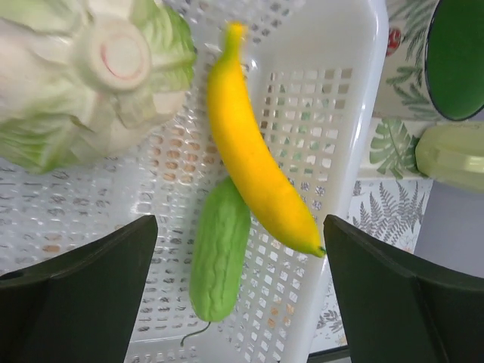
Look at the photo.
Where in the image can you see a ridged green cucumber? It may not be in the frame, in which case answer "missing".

x=217, y=261

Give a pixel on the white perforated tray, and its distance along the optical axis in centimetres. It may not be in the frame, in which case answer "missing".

x=341, y=91, 20.3 centimeters

